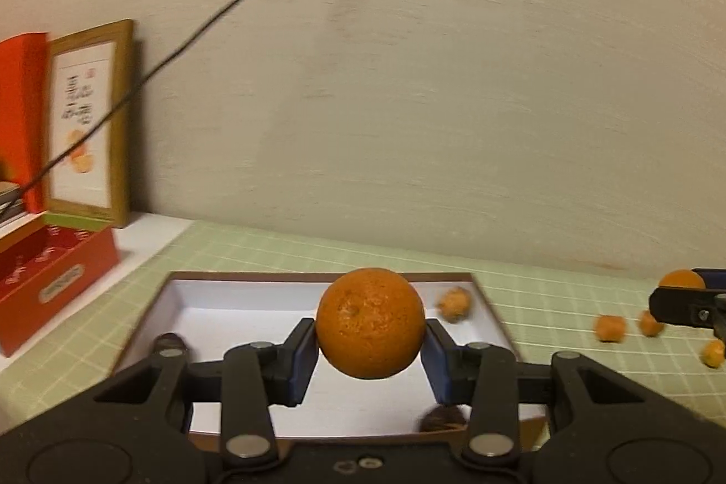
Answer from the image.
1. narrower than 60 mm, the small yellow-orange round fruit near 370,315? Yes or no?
yes
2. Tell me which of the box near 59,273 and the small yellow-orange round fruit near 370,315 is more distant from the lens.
the box
